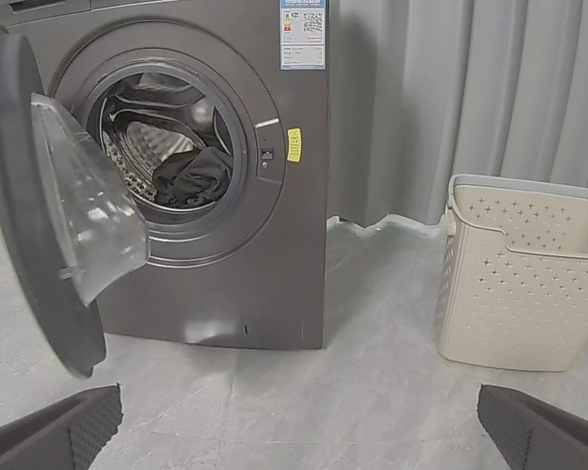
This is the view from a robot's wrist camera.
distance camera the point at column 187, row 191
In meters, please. Its depth is about 0.793 meters.
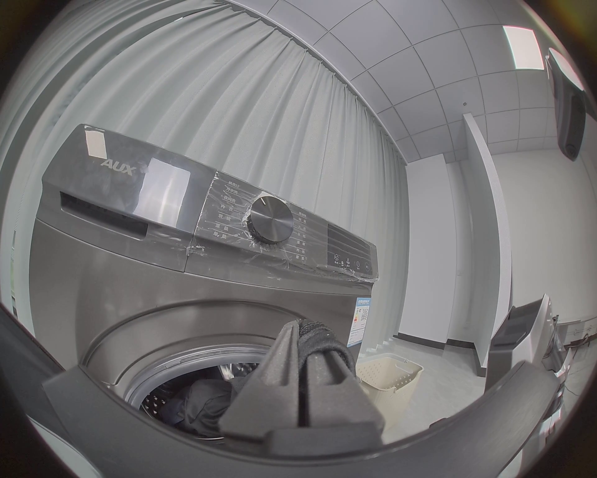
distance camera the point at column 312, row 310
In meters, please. Its depth is about 0.244 meters.
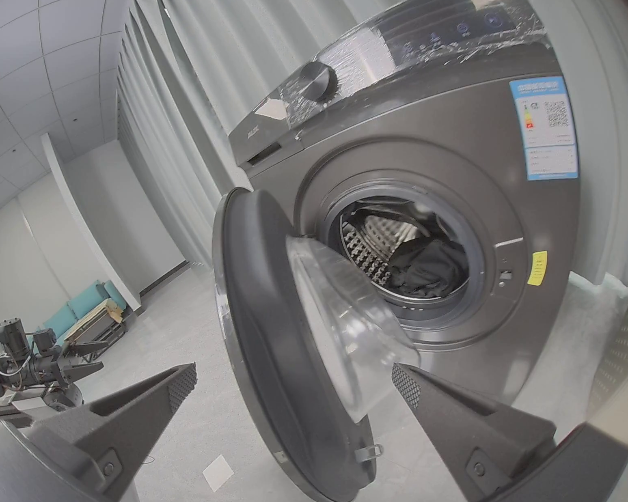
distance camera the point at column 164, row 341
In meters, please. Its depth is about 1.436 meters.
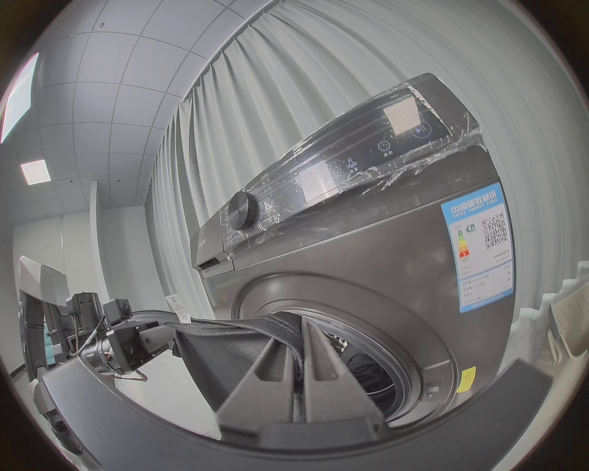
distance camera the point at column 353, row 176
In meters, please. Its depth is about 0.147 meters.
